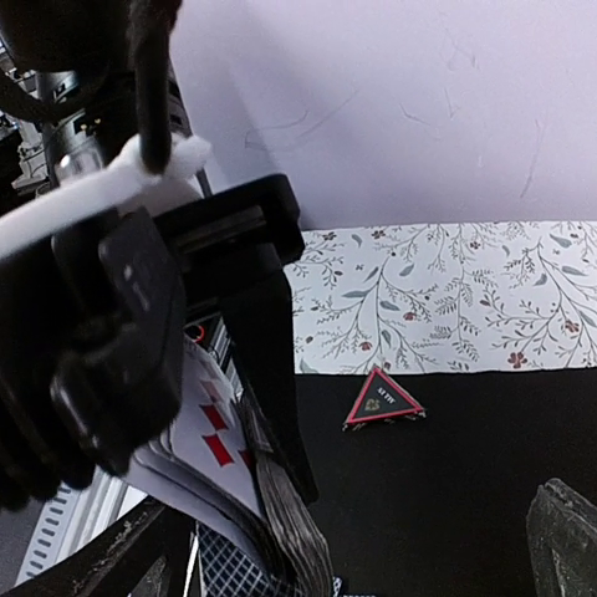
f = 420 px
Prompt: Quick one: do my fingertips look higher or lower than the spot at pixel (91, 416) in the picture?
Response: lower

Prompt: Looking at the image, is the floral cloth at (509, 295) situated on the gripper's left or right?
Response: right

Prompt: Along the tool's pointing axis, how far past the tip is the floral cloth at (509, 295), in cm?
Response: approximately 32.3 cm

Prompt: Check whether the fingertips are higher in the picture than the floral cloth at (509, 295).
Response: no

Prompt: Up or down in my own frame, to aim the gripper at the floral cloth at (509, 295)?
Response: down

